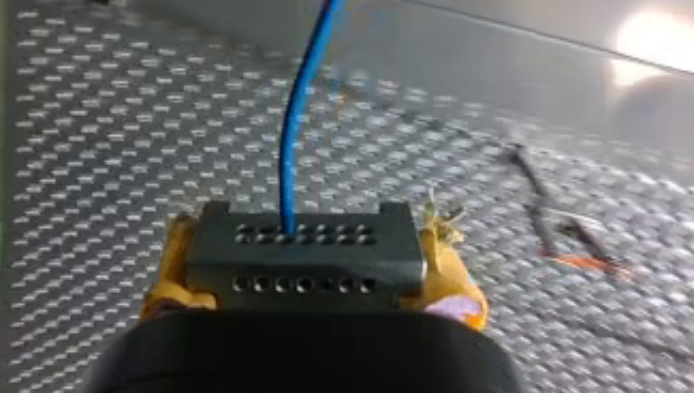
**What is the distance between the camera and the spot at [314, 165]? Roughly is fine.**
Its depth is about 49 cm.

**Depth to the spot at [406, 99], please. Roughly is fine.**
About 46 cm.

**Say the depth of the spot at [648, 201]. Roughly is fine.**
About 47 cm.

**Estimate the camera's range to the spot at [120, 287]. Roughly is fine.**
About 54 cm.

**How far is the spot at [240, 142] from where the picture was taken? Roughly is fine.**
Maybe 49 cm.

